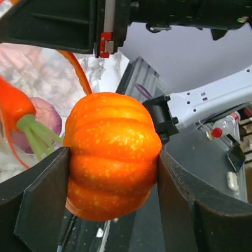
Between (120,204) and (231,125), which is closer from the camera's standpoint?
(120,204)

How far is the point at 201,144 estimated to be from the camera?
2.656 feet

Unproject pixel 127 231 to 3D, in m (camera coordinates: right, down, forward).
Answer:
(0.004, 0.205, 0.480)

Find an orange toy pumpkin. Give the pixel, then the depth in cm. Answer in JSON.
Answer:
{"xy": [113, 148], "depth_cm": 12.8}

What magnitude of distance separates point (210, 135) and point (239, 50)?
30.4 cm

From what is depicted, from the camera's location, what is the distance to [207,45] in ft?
2.293

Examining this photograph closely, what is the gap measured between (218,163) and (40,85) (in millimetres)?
627

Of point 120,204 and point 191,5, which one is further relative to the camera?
point 191,5

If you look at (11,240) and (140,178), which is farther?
(140,178)

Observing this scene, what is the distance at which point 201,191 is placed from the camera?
0.085 meters

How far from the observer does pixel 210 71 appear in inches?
29.64

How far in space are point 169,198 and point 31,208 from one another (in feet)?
0.178

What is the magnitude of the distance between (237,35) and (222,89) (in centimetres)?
30.3

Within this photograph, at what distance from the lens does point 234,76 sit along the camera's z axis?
0.442 meters

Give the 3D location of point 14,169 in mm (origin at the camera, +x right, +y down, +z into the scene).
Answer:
(-175, 69, 385)

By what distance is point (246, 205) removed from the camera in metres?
0.070

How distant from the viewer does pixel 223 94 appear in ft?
1.443

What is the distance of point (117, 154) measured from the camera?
0.128 metres
